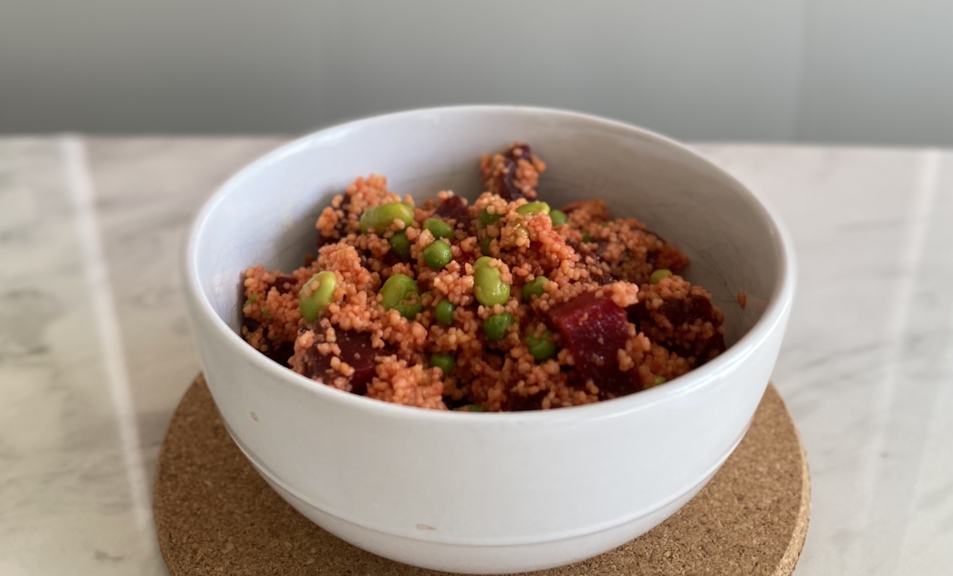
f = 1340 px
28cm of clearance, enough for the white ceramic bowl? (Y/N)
Y.
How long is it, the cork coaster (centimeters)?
Around 18.7cm.
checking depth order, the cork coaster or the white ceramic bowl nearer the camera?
The white ceramic bowl.
